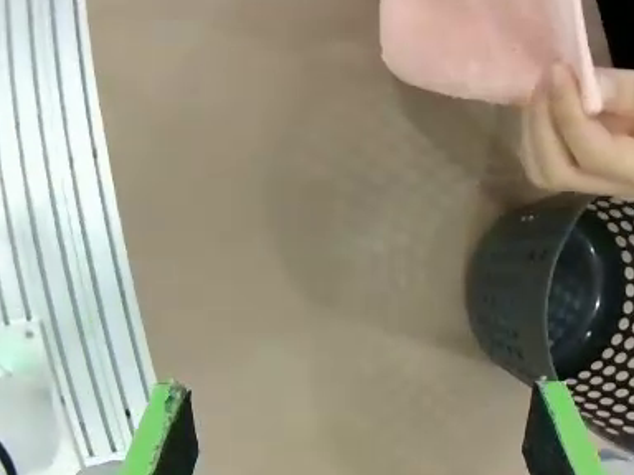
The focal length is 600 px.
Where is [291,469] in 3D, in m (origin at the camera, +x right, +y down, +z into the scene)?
(-0.028, 0.241, 0.589)

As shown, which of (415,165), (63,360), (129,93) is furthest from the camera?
(63,360)

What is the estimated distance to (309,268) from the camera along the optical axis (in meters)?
0.589

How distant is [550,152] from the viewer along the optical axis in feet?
0.931

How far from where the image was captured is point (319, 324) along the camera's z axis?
59.2 cm

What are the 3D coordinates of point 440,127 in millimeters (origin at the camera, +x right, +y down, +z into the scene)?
(130, -117, 616)

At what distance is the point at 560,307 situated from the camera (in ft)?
2.119

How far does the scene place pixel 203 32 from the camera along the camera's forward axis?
0.563m

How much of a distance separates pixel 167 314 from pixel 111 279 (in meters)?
0.160

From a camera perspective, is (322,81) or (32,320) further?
(32,320)

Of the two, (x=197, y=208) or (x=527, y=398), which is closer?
(x=197, y=208)

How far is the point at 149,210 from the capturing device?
1.820 feet

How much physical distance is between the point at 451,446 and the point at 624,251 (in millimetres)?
293

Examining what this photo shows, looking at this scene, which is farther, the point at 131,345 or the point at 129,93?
the point at 131,345

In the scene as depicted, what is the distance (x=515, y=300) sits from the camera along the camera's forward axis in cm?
49.1

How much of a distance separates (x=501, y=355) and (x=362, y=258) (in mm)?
169

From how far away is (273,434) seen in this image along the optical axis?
0.584 metres

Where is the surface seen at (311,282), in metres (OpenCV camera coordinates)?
(-0.006, 0.045, 0.590)

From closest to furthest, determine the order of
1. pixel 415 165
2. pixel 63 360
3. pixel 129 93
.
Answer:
pixel 129 93, pixel 415 165, pixel 63 360

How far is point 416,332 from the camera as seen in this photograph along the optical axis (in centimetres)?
61.5

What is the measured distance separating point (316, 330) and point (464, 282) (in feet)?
0.551

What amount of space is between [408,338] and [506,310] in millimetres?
131

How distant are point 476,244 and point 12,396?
1.779 ft
